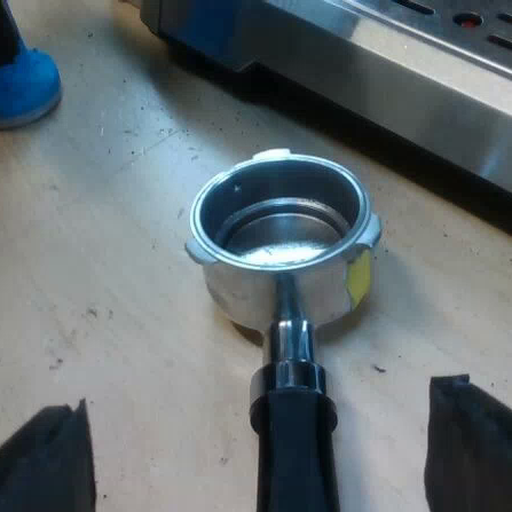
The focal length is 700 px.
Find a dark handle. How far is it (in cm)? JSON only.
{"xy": [292, 418], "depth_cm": 19.5}
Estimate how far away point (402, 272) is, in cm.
26.1
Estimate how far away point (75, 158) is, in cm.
31.5
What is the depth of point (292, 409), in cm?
19.8
